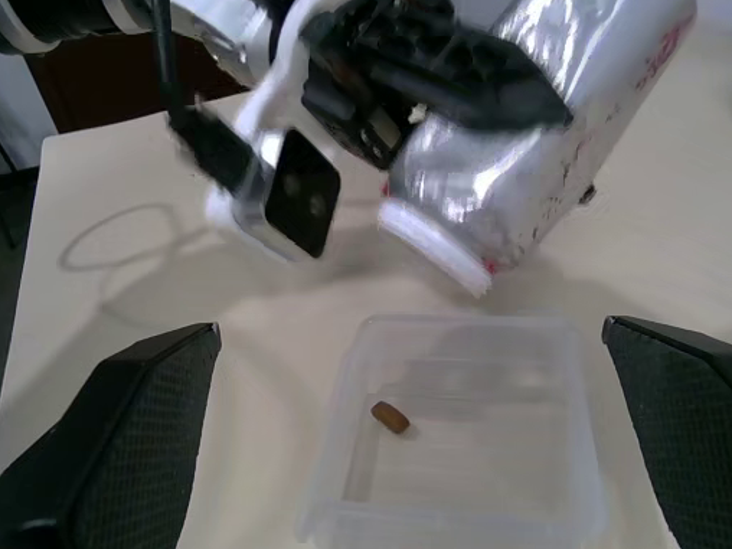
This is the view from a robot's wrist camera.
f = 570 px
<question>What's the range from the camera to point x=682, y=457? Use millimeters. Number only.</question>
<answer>78</answer>
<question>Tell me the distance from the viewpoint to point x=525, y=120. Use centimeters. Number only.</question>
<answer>16.7</answer>
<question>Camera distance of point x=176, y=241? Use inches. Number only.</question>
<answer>16.6</answer>
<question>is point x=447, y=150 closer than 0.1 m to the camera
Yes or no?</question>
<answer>No.</answer>
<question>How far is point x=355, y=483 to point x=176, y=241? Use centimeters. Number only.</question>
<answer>25.2</answer>
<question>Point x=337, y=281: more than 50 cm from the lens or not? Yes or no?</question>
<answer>No.</answer>
